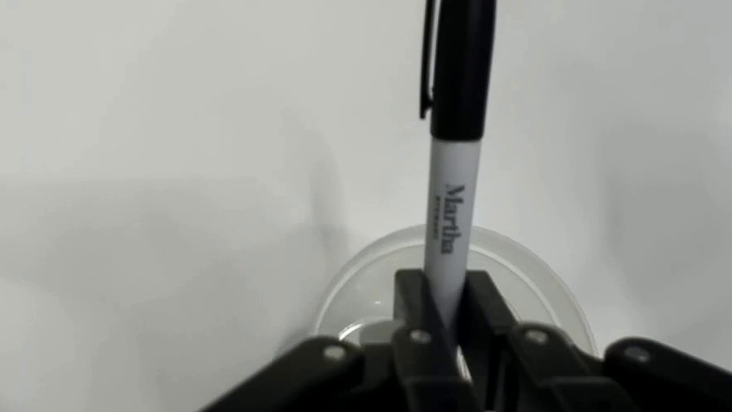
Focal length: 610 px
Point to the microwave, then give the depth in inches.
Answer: Not in frame
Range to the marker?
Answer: Around 6.2 inches
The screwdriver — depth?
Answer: No screwdriver in view
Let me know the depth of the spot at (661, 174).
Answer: Around 13.8 inches
